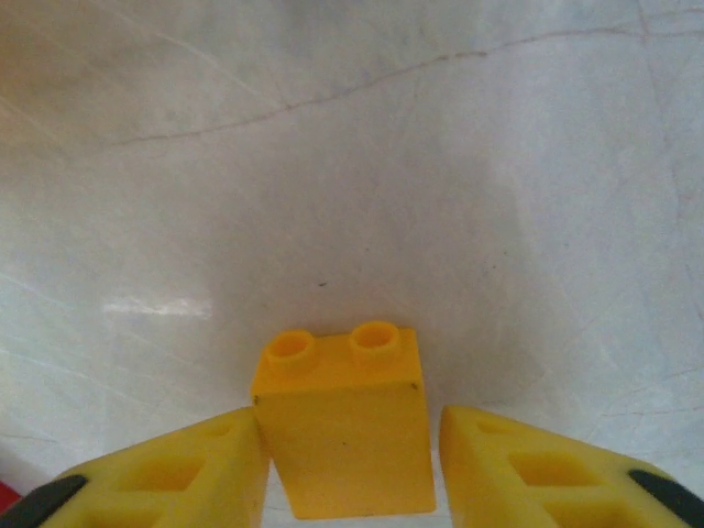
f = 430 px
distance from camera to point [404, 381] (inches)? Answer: 2.9
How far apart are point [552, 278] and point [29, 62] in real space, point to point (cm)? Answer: 9.6
